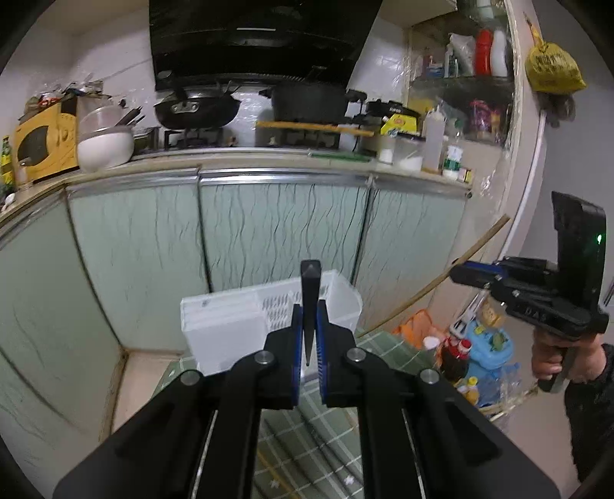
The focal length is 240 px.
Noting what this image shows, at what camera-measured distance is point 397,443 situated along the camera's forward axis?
4.1cm

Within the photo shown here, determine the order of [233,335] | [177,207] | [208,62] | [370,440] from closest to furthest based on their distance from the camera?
[370,440], [233,335], [177,207], [208,62]

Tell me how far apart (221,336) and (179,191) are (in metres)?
0.409

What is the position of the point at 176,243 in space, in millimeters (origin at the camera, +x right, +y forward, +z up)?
(-350, 567, 30)

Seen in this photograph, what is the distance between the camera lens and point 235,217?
0.578 metres

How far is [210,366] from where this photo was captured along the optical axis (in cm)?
28.0

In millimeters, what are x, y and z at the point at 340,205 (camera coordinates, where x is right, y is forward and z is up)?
(91, 628, 132)

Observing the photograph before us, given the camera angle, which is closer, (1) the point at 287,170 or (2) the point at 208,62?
(1) the point at 287,170

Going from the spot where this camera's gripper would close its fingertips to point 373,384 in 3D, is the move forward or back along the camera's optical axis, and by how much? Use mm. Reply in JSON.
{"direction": "back", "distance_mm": 67}

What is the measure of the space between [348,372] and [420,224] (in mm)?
741

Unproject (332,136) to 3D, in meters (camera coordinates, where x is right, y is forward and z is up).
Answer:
(0.098, 0.830, 0.459)

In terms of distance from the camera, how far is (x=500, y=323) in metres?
0.685

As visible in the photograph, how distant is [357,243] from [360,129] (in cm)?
38.7

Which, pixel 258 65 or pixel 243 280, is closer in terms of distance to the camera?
pixel 243 280

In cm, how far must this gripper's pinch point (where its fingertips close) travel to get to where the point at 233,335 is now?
17.9

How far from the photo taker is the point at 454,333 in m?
0.771

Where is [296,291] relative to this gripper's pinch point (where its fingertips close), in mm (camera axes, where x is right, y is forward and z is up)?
(-16, 229, -22)

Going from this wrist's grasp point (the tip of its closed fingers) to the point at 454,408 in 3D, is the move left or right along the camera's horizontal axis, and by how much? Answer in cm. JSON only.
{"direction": "right", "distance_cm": 4.4}

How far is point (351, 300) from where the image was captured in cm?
34.4

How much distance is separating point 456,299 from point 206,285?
0.918 metres

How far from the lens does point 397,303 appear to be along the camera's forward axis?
869mm

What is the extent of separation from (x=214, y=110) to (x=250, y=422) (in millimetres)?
801

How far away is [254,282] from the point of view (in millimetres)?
687

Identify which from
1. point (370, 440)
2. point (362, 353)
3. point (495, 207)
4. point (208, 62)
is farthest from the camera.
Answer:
point (208, 62)

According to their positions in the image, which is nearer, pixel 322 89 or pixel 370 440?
pixel 370 440

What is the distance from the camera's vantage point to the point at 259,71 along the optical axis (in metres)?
0.793

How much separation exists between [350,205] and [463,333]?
68.9cm
